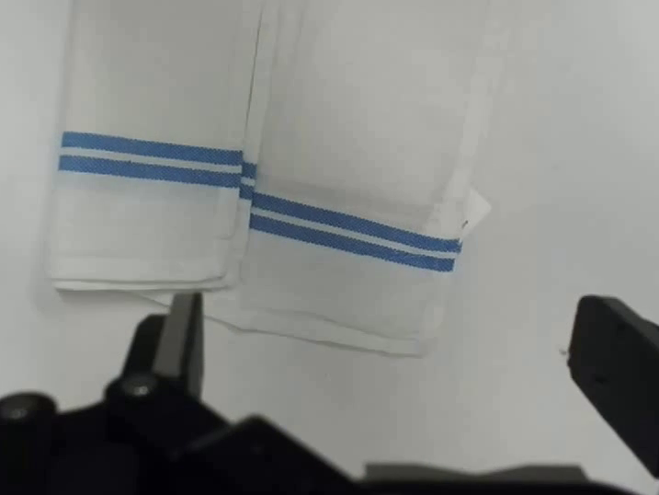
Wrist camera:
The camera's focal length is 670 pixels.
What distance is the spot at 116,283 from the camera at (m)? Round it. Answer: 0.43 m
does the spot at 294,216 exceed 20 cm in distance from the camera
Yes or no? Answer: yes
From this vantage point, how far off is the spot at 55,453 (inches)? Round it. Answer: 4 in
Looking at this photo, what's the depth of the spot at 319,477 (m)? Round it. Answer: 0.09 m
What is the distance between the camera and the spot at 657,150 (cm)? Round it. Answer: 50 cm
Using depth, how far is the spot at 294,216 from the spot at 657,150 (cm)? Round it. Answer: 26 cm
